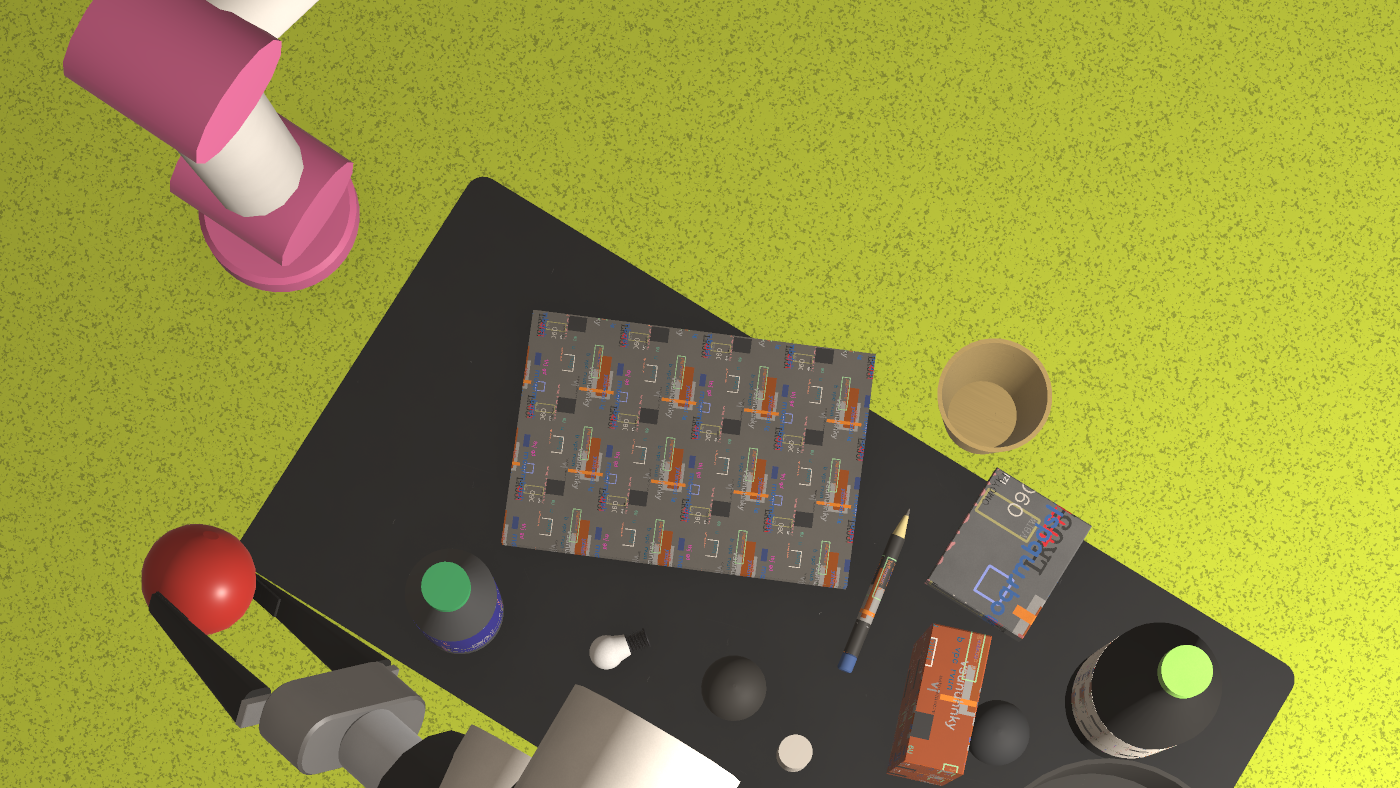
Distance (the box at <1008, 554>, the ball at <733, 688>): 0.20 metres.
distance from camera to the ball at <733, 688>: 2.39 metres.
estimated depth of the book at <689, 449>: 2.44 metres.
